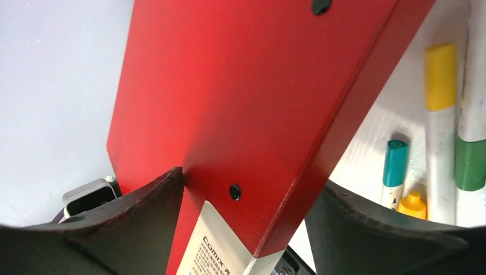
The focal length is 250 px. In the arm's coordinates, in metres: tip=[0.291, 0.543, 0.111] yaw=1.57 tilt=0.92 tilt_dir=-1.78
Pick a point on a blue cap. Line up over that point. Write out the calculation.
Blue cap: at (397, 151)
Going straight down, the gripper lands at: (241, 169)
Offset right in the image: about 0.053 m
Offset up in the image: about 0.007 m
Image right, in the arm's axes = (cos(yaw), sin(yaw)) = (cos(1.57), sin(1.57)) = (0.001, 1.000)
Image up, in the arm's axes = (-sin(yaw), cos(yaw)) = (-1.000, 0.001)
Move = offset right * image right + offset up * image up = 0.053 * (0.001, 1.000) + 0.007 * (-1.000, 0.001) = (-0.007, 0.053) m
New position = tip + move = (0.291, 0.543) + (-0.007, 0.053) = (0.284, 0.596) m
Length of the move = sqrt((-0.007)^2 + 0.053^2) = 0.053 m
Lined up before moving (within 0.02 m)? 0.053 >= 0.02, so no
